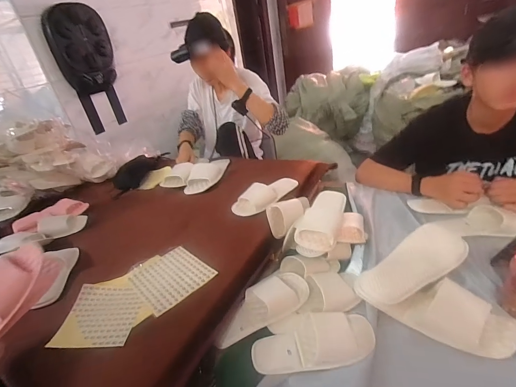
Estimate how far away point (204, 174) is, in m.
1.083
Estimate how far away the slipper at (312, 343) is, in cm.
55.7
